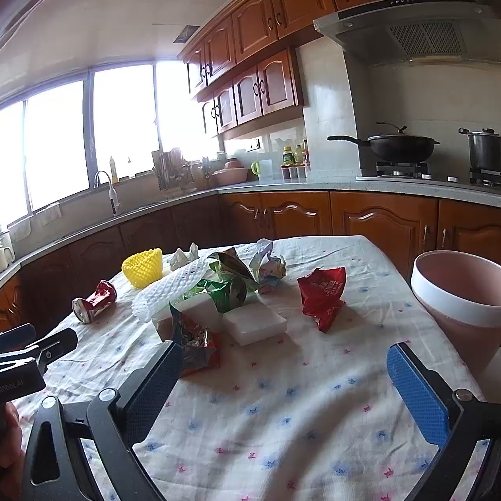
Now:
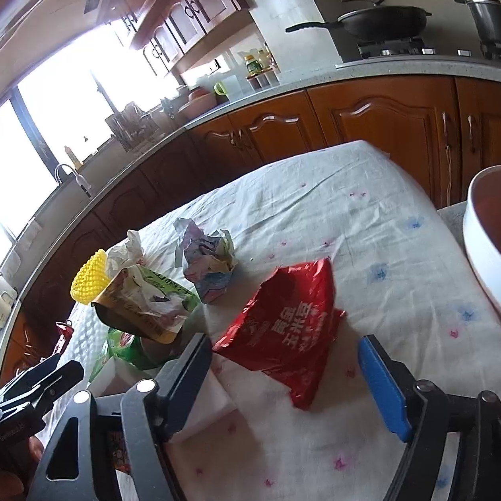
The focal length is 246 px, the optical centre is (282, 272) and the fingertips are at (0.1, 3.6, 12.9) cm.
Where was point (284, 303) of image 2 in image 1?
[322, 280]
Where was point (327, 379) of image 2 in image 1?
[337, 321]
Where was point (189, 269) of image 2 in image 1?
[263, 265]
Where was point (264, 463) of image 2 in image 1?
[301, 355]
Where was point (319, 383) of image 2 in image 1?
[332, 322]
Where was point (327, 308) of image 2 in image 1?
[342, 283]
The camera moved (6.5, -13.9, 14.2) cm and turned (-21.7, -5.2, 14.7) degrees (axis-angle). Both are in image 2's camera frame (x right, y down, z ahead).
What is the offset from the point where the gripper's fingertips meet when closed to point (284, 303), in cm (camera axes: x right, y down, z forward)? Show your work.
Match in image 1: (322, 280)
Lens distortion: small
With the camera's turn undone = (322, 280) rotated by (21.7, 5.2, -14.7) degrees = (337, 169)
Shift in y = 169 - 303 = -134 px
Pixels from centre = 169 - 272 = -103 px
Depth = (focal length · move down - pixels from centre · move ahead) / shift = (246 · (-13.9) - (-103) · 14.2) / (-134) = (-3419.4 - (-1462.6)) / (-134) = -1956.8 / (-134) = 14.6 cm
Right of the camera = (x - centre x) · depth / focal length = (284 - 282) · 14.6 / 246 = 0.1 cm
Down from the camera = (y - centre y) · depth / focal length = (303 - 272) · 14.6 / 246 = 1.8 cm
From the fingertips = (right, down, depth) - fingertips = (0.1, 1.8, 14.6) - (0.1, 3.6, 12.9) = (0.0, -1.8, 1.7) cm
Between the fingers? no
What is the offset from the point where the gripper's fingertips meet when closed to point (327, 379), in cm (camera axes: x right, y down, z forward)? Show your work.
Match in image 1: (337, 321)
Lens distortion: small
With the camera's turn undone = (337, 321) rotated by (21.7, 5.2, -14.7) degrees = (360, 208)
Shift in y = 208 - 379 = -171 px
Pixels from centre = 208 - 272 = -64 px
Depth = (focal length · move down - pixels from centre · move ahead) / shift = (246 · (-13.9) - (-64) · 14.2) / (-171) = (-3419.4 - (-908.8)) / (-171) = -2510.6 / (-171) = 14.7 cm
Right of the camera ≈ 2.9 cm
Down from the camera ≈ 7.0 cm
From the fingertips = (right, down, depth) - fingertips = (2.9, 7.0, 14.7) - (0.1, 3.6, 12.9) = (2.8, 3.4, 1.8) cm
Between the fingers? no
